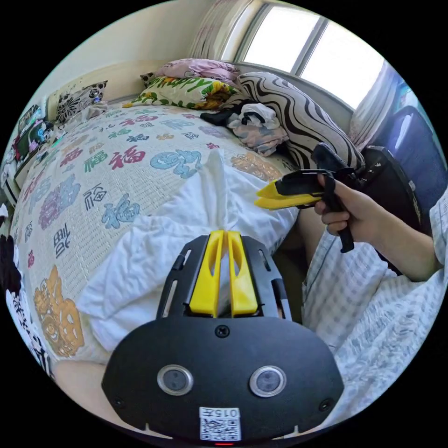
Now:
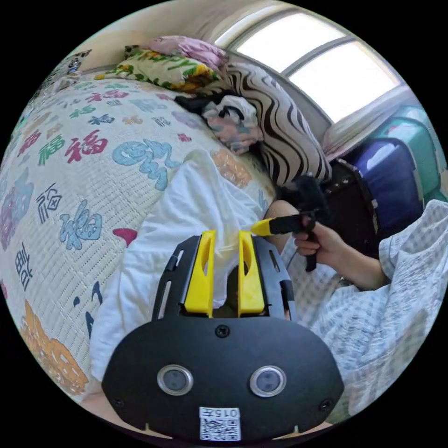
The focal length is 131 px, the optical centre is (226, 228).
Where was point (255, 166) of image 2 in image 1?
[285, 165]
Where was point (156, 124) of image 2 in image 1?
[186, 137]
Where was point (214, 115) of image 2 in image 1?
[238, 124]
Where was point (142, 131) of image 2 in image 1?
[174, 144]
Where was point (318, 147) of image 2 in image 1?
[343, 134]
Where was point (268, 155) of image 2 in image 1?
[296, 152]
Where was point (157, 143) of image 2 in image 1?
[187, 151]
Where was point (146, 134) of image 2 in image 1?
[178, 146]
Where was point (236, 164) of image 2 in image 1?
[264, 163]
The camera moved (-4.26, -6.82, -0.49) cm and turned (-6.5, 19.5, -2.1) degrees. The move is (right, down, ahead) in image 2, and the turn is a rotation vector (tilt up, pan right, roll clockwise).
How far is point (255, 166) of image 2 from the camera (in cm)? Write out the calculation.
Match in image 1: (285, 165)
Lens distortion: too large to triangulate
Depth ≈ 64.5 cm
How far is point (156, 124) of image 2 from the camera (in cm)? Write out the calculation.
Match in image 1: (186, 137)
Lens distortion: too large to triangulate
Depth ≈ 36.6 cm
